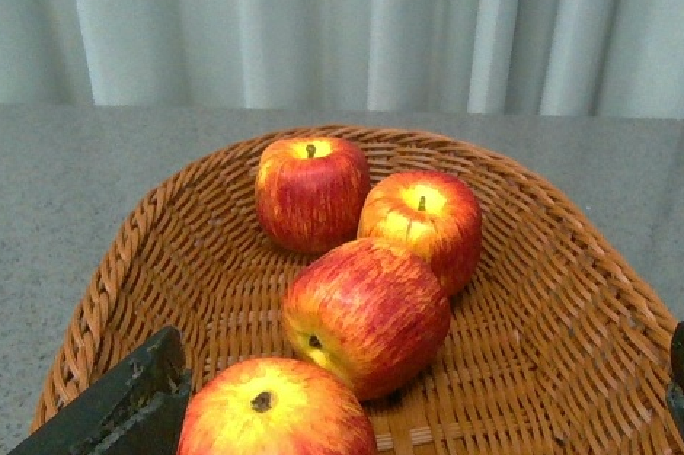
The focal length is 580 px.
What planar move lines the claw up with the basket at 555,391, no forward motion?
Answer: Right 7.9 cm, then down 13.6 cm.
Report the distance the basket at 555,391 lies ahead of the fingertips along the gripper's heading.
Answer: 11.1 cm.
